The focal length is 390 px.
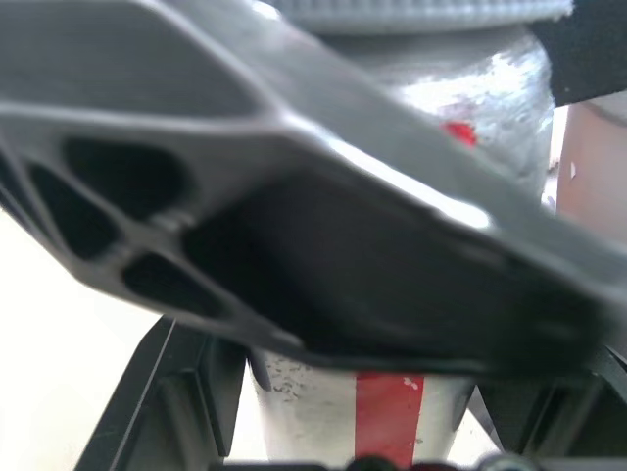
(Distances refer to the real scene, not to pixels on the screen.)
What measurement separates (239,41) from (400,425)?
0.071 m

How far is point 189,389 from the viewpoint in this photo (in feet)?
0.203

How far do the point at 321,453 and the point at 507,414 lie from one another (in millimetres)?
38

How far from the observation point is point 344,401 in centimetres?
7.0

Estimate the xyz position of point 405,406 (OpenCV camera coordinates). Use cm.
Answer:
(1.7, 3.1, 7.1)

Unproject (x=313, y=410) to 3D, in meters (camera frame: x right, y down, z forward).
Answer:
(0.000, 0.033, 0.073)

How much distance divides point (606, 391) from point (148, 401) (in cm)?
6.9

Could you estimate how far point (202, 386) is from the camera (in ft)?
0.205

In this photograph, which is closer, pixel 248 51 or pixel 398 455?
pixel 248 51

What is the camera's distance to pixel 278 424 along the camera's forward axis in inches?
3.14

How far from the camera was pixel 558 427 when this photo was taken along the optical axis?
0.065 metres

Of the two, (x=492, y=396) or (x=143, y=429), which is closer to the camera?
(x=143, y=429)

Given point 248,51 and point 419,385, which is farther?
point 419,385

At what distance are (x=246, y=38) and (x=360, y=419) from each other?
6.6 cm

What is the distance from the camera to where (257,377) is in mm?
77

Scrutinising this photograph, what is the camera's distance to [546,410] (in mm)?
66

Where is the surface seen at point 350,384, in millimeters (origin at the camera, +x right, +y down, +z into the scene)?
(6, 26, 68)

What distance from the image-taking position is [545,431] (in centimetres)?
6.7

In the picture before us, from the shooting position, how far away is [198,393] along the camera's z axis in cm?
6.3
